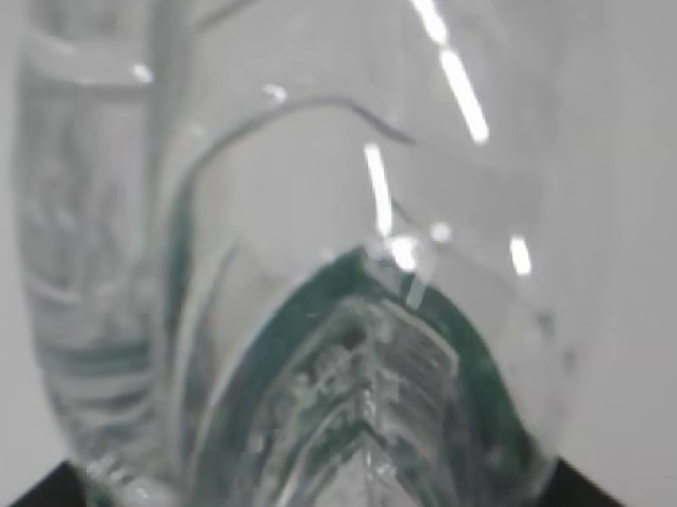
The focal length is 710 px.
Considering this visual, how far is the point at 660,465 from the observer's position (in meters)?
0.352

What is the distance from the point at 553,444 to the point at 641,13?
217 mm

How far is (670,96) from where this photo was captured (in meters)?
0.355

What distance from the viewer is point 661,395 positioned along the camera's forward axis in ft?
1.159

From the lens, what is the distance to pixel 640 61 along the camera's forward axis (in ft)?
1.176

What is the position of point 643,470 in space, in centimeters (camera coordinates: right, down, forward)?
(14.8, 10.5, 35.2)

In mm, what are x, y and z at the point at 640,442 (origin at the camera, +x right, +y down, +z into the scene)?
(147, 92, 353)

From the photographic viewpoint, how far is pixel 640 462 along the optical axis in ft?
1.157

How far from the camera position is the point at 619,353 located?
356 mm

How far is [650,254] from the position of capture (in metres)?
0.356

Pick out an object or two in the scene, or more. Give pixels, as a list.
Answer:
- clear ribbed bottle (306, 305)

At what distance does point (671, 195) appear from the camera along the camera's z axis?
355 millimetres
